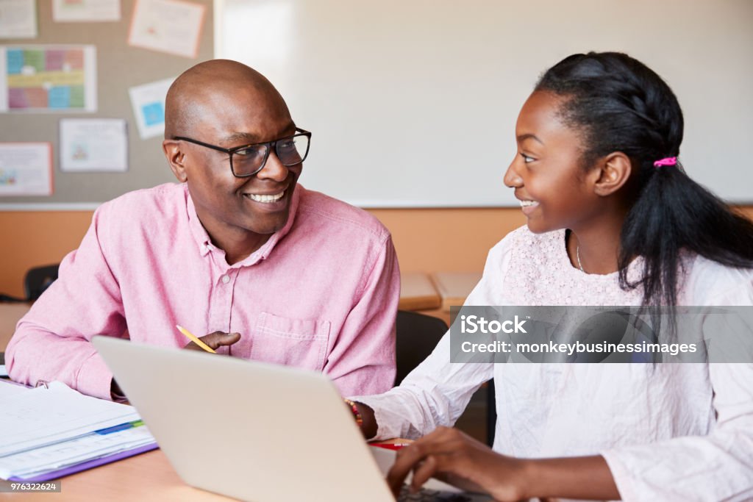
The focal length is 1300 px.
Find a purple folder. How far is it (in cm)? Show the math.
Pixel: (87, 464)
Edge pixels: (9, 480), (156, 445)
Span in pixels = √((156 − 9)² + (480 − 445)²) = 151 px
Actual span ≈ 20.0 cm
Distance = focal length × actual span ÷ span in pixels = 1300 × 20.0 ÷ 151 = 172.2 cm
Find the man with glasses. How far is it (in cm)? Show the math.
Pixel: (223, 256)
Edge pixels: (18, 325), (376, 223)
Span in pixels = √((376 − 18)² + (325 − 223)²) = 372 px
Actual span ≈ 62.4 cm
Distance = focal length × actual span ÷ span in pixels = 1300 × 62.4 ÷ 372 = 218.1 cm
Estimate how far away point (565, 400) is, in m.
1.88
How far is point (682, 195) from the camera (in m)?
1.79
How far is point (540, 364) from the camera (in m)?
1.93
